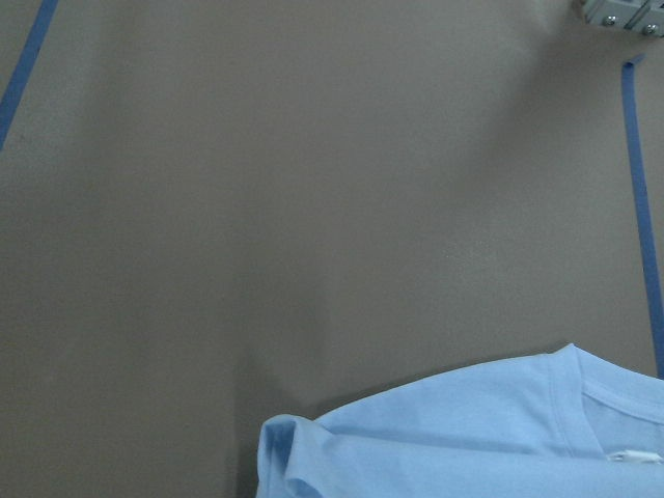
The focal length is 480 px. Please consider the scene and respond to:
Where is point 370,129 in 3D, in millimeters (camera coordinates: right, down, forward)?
(25, -78, 309)

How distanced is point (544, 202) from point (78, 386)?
287mm

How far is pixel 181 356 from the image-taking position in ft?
0.818

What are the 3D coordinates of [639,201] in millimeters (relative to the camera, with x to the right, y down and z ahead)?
(202, -33, 317)

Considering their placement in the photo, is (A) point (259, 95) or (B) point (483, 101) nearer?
(A) point (259, 95)

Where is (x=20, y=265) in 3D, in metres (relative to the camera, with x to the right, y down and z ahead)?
(-0.165, 0.007, 0.254)

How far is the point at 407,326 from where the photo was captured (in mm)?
269

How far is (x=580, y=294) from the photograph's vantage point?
11.40 inches

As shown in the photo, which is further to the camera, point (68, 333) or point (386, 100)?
point (386, 100)

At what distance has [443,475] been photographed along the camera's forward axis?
0.244 m

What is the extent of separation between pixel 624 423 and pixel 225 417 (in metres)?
0.217

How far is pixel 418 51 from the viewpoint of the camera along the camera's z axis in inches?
13.14

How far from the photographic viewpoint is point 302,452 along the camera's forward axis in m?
0.234

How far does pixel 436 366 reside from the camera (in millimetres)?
264

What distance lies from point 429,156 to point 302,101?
0.088 m

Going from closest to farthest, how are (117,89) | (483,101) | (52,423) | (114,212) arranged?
(52,423), (114,212), (117,89), (483,101)

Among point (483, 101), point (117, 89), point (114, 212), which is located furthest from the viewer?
point (483, 101)

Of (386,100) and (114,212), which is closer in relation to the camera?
(114,212)

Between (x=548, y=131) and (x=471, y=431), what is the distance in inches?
8.01

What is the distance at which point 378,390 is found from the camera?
0.256 meters

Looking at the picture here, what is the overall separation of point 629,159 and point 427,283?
174mm

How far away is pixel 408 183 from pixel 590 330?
13.8 centimetres

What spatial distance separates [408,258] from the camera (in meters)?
0.283
